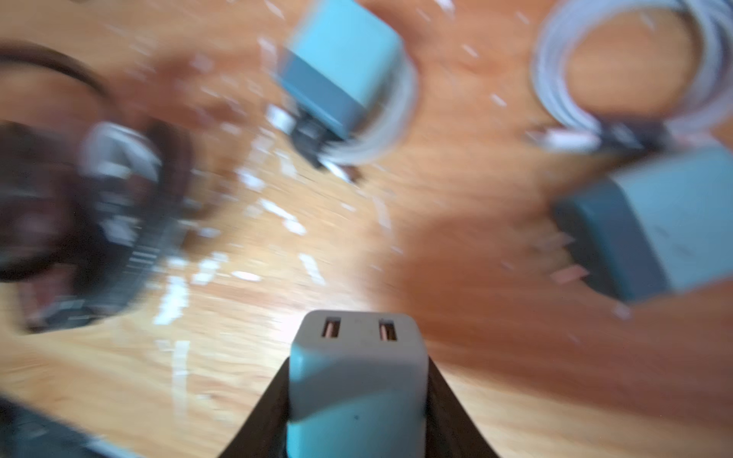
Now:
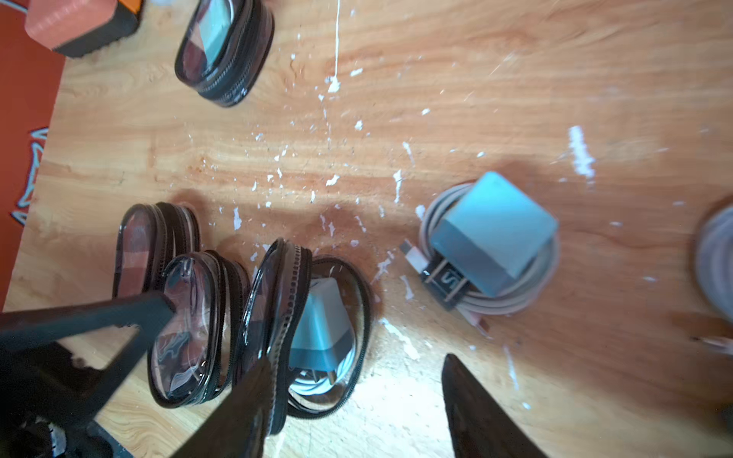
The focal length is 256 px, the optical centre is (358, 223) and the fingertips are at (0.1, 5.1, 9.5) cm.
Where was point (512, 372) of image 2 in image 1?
[383, 221]
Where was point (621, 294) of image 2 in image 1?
[474, 121]
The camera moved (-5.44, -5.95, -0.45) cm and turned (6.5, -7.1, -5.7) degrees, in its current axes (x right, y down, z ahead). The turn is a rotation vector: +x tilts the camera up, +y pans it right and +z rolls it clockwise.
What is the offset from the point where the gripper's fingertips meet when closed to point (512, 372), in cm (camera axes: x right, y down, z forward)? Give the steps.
In image 1: (383, 221)
Lens distortion: small, but non-square pixels can throw off triangulation
Estimated depth ≈ 14.0 cm
Right of the camera ≈ 8.4 cm
Down from the camera ≈ 7.6 cm
Offset = (right, down, depth) - fingertips = (8.4, 7.6, 14.0) - (0.1, 5.1, 9.5) = (8.3, 2.5, 4.5) cm
Is that point where the fingertips would close? no
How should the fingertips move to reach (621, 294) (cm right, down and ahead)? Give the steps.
In image 1: (474, 121)
Lens distortion: small, but non-square pixels can throw off triangulation
Estimated depth ≈ 12.7 cm
Right of the camera ≈ 13.1 cm
Down from the camera ≈ 3.3 cm
Offset = (right, down, depth) - fingertips = (13.1, 3.3, 12.7) - (0.1, 5.1, 9.5) = (13.0, -1.8, 3.2) cm
Is that point where the fingertips would close? no
